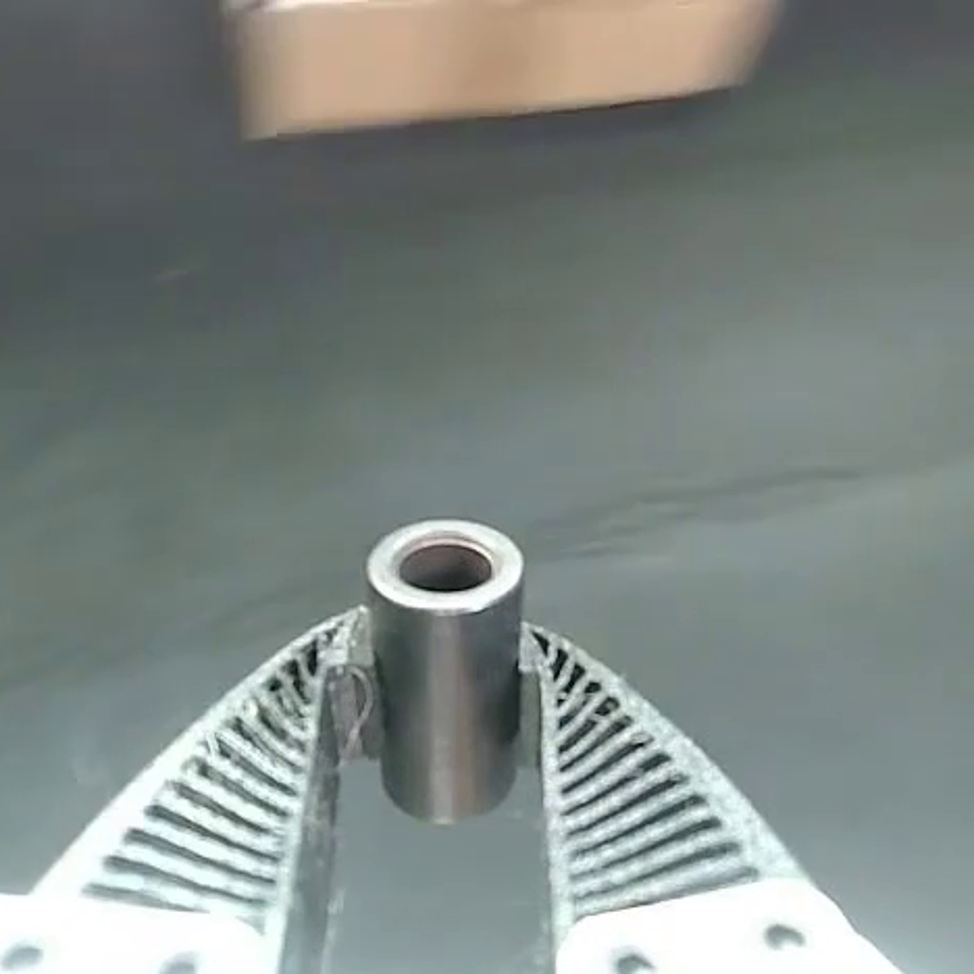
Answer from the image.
the black counter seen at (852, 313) vs the dark grey metal sleeve closest ... the dark grey metal sleeve
approx. length of the dark grey metal sleeve ... 4.3 centimeters
width across the dark grey metal sleeve ... 1.9 centimeters
